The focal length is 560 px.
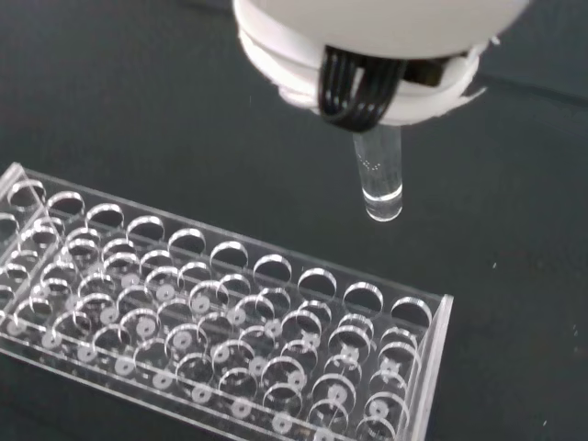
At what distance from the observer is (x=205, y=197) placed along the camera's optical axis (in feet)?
1.301

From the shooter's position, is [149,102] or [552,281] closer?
[552,281]

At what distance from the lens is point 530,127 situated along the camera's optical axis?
1.471ft

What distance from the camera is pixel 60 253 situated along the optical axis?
315mm

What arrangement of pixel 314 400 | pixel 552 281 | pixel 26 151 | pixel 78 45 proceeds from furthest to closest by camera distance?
pixel 78 45 > pixel 26 151 > pixel 552 281 > pixel 314 400

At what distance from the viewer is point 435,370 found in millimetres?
254

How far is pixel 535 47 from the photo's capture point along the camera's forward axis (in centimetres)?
50.7

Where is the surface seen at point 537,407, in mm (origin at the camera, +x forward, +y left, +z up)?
(317, -134, -105)

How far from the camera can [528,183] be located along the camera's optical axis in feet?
1.357

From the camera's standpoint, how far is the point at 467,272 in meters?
0.367

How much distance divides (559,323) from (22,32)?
1.601ft

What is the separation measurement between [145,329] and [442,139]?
265 mm

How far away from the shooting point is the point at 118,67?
1.558 feet

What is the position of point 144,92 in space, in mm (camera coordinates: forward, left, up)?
(458, 124, 105)

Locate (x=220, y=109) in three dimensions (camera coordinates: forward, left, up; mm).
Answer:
(449, 61, 89)

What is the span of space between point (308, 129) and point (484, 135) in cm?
13.8

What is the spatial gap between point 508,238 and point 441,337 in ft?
0.491

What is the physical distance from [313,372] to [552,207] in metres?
0.221

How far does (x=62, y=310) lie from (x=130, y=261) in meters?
0.044

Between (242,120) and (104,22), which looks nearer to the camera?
(242,120)

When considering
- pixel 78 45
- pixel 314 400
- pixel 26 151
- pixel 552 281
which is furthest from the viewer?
pixel 78 45

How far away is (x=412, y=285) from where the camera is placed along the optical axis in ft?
1.181

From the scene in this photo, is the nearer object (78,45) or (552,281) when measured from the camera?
(552,281)
